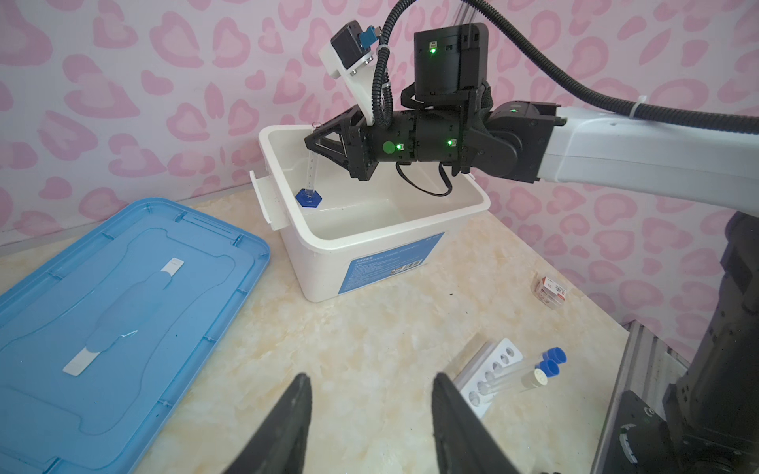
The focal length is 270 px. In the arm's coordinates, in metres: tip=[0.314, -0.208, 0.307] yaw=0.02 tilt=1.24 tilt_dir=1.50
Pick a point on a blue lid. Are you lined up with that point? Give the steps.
Blue lid: at (123, 307)
Going straight down, the gripper lands at: (298, 472)
Offset right in the picture ≈ -0.256 m
Offset up in the picture ≈ 0.156 m
Picture right, in the arm's axes = (cos(yaw), sin(yaw)) = (cos(0.02), sin(0.02)) = (1.000, 0.020)
Picture up, in the arm's axes = (-sin(yaw), cos(yaw)) = (-0.020, 1.000)
Move = offset right × picture right + offset up × picture up = -0.256 × (1.000, 0.020) + 0.156 × (-0.020, 1.000) = (-0.259, 0.151) m
Target = tip + move = (0.314, -0.208) + (-0.259, 0.151) = (0.055, -0.057) m
Length of the move = √((-0.259)² + 0.151²) = 0.300 m
Lined up (within 0.02 m)? 0.300 ≥ 0.02, so no
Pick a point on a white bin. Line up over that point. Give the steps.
White bin: at (312, 263)
Going straight down, the gripper lands at: (298, 472)
Offset right in the picture ≈ -0.023 m (measured parallel to the ground, though from here the point appears right of the landing spot)
Offset up in the picture ≈ 0.184 m
Picture right, in the arm's axes = (cos(yaw), sin(yaw)) = (cos(0.02), sin(0.02)) = (1.000, 0.020)
Picture up, in the arm's axes = (-sin(yaw), cos(yaw)) = (-0.020, 1.000)
Move = offset right × picture right + offset up × picture up = -0.023 × (1.000, 0.020) + 0.184 × (-0.020, 1.000) = (-0.027, 0.184) m
Target = tip + move = (0.314, -0.208) + (-0.027, 0.184) = (0.287, -0.024) m
Length of the move = √((-0.027)² + 0.184²) = 0.186 m
Lined up before moving (within 0.02 m)? 0.186 ≥ 0.02, so no
